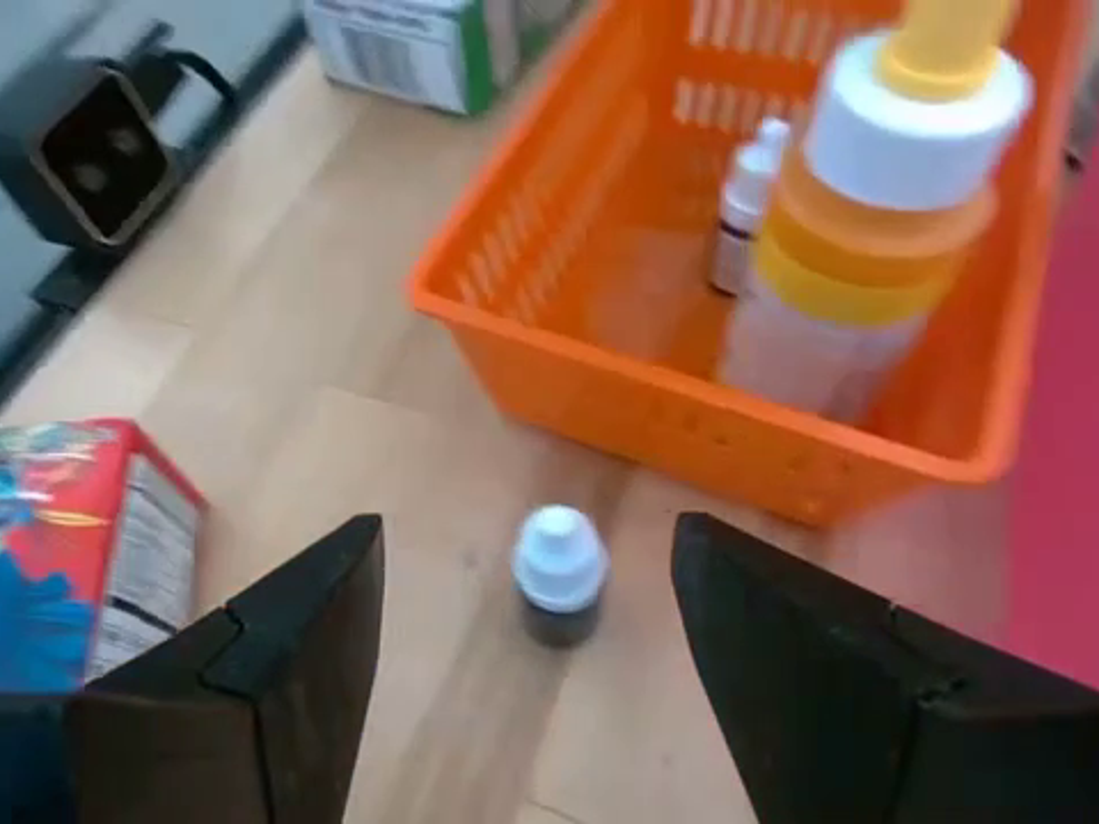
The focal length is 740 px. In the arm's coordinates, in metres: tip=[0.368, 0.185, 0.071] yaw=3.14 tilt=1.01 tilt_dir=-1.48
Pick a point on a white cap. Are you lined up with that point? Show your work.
White cap: at (555, 571)
Going straight down, the gripper lands at: (548, 685)
Gap right in the picture ~ 0.004 m
Gap up in the picture ~ 0.008 m
Picture right, in the arm's axes = (cos(yaw), sin(yaw)) = (cos(3.14), sin(3.14)) = (-1.000, 0.002)
Picture up, in the arm's axes = (-sin(yaw), cos(yaw)) = (-0.002, -1.000)
Move = gap right * picture right + gap up * picture up = 0.004 * (-1.000, 0.002) + 0.008 * (-0.002, -1.000) = (-0.004, -0.008) m
Goal = tip + move = (0.368, 0.185) + (-0.004, -0.008) = (0.364, 0.177) m
Distance to move = sqrt((-0.004)**2 + (-0.008)**2) = 0.009 m
Lined up (within 0.02 m)? 0.009 < 0.02, so yes
